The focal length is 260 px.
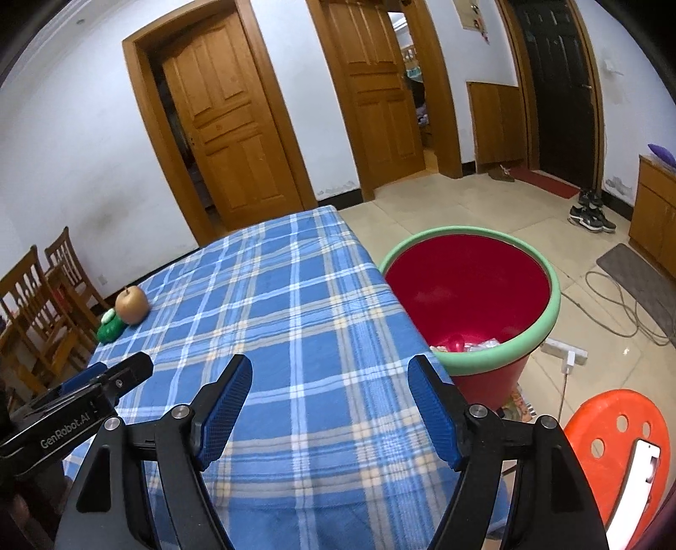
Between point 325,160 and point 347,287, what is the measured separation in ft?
5.53

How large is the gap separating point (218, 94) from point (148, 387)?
2.15 meters

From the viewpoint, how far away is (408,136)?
2080mm

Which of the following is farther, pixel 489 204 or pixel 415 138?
pixel 415 138

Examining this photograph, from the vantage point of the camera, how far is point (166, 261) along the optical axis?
72.44 inches

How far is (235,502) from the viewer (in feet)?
0.45

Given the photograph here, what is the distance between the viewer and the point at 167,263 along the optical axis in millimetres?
1851

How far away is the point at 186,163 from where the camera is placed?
79.11 inches

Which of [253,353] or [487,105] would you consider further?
[487,105]

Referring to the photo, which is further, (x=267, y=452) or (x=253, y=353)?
(x=253, y=353)

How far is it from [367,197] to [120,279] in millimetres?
2289

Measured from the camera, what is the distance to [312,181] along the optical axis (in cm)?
178.4

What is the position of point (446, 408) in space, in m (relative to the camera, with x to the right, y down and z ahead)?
(0.038, 0.040, 0.075)

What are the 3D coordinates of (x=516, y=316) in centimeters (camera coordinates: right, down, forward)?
(29.7, 4.3, 34.3)

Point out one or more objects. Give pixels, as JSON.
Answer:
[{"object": "orange plastic stool", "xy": [613, 444]}]

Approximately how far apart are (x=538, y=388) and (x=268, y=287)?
2.628 ft

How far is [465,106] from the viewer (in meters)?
1.60

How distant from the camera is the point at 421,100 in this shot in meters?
2.40
